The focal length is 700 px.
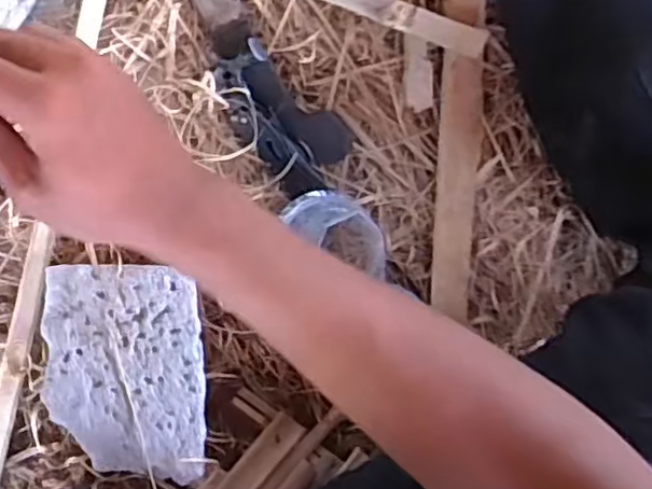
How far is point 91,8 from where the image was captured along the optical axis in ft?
1.722

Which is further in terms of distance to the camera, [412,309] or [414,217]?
[414,217]

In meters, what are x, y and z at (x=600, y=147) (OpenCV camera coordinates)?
(0.183, -0.071, 0.572)

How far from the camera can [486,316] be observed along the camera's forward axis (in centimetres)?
64.0

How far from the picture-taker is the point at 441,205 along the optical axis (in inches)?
24.06

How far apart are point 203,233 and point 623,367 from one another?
32.2 cm

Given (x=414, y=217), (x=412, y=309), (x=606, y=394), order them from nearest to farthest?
(x=412, y=309)
(x=606, y=394)
(x=414, y=217)

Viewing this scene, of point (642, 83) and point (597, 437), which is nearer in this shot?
point (597, 437)

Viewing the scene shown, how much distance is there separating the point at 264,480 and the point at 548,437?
28.5 centimetres

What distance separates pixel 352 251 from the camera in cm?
63.3

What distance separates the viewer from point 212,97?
0.551 m

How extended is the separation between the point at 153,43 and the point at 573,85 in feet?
1.021

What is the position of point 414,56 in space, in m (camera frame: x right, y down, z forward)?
(0.061, -0.147, 0.584)

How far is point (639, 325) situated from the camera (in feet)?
1.746

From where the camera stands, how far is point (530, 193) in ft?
2.056

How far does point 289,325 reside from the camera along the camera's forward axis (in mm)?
354

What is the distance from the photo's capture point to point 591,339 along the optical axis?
534 mm

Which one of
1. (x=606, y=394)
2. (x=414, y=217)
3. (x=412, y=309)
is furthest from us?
(x=414, y=217)

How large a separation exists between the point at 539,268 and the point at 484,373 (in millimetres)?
257

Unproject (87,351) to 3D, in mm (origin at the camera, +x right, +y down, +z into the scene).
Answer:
(-173, 79, 489)

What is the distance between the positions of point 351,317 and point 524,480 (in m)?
0.102

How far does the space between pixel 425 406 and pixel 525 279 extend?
0.963 feet

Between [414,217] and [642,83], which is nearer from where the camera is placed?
[642,83]
